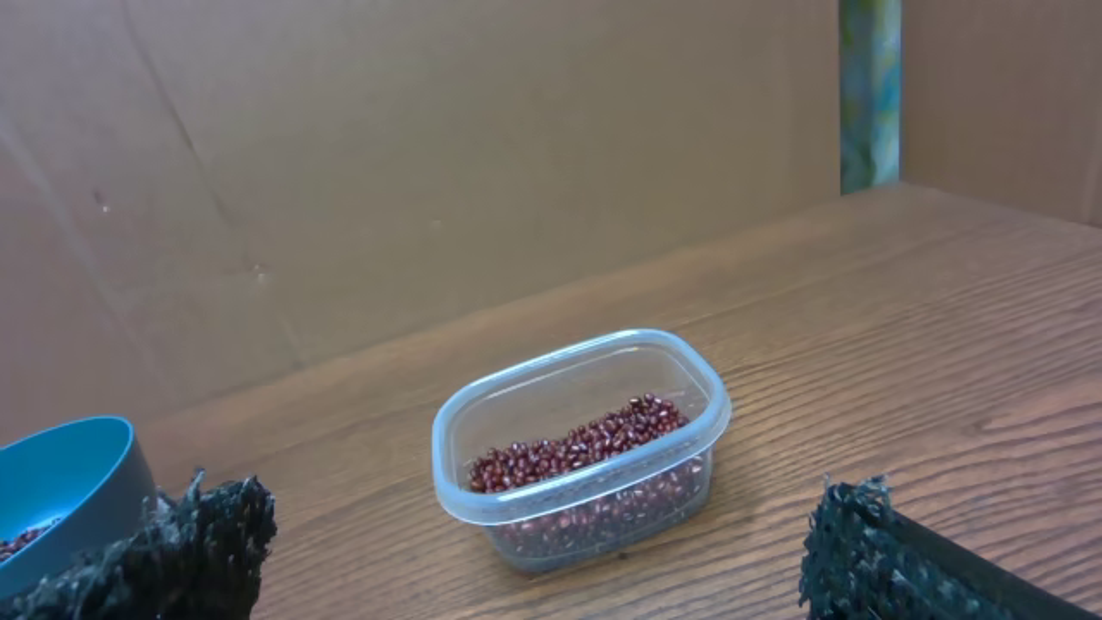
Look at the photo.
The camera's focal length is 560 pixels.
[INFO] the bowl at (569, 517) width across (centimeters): 15.3
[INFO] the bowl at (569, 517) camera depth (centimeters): 27.5
